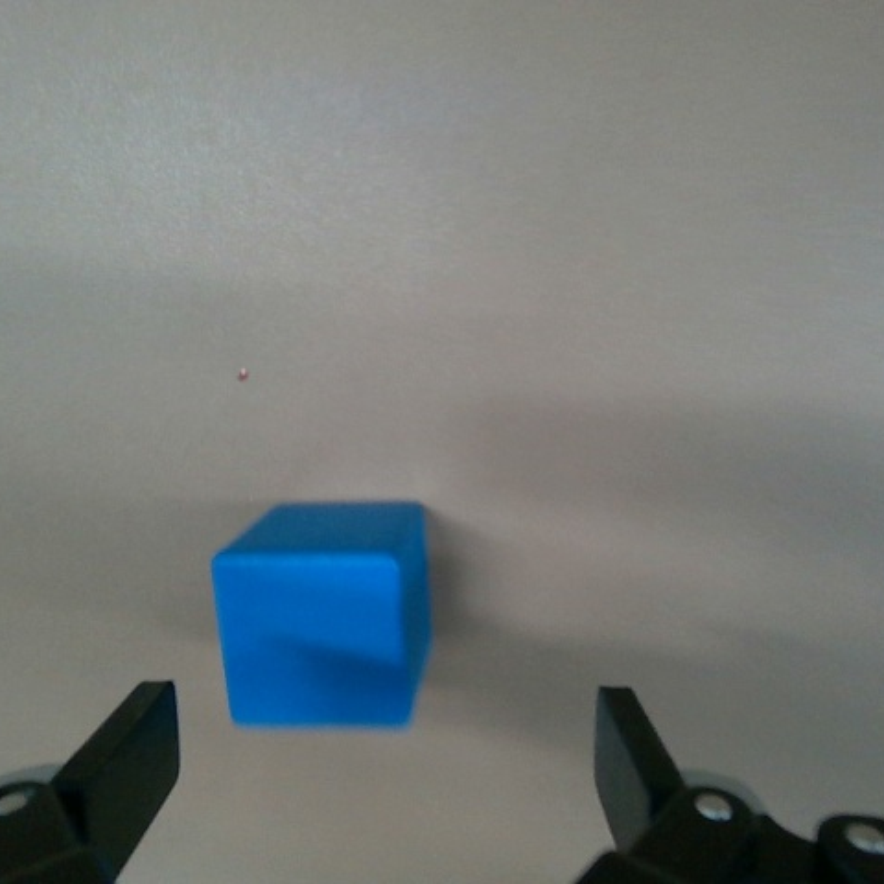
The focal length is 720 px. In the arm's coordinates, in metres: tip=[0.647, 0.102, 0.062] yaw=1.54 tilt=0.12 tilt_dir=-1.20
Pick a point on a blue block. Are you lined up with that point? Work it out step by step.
Blue block: at (323, 617)
Going straight down, the gripper lands at: (407, 662)
Gap right in the picture: about -0.021 m
Gap up in the picture: about 0.012 m
Picture right, in the arm's axes = (cos(yaw), sin(yaw)) = (cos(1.54), sin(1.54)) = (0.031, 1.000)
Picture up, in the arm's axes = (-sin(yaw), cos(yaw)) = (-1.000, 0.031)
Move = gap right * picture right + gap up * picture up = -0.021 * (0.031, 1.000) + 0.012 * (-1.000, 0.031) = (-0.013, -0.021) m
Goal = tip + move = (0.647, 0.102) + (-0.013, -0.021) = (0.634, 0.081) m
Distance to move = sqrt((-0.013)^2 + (-0.021)^2) = 0.025 m
Lined up (within 0.02 m)? 0.025 >= 0.02, so no
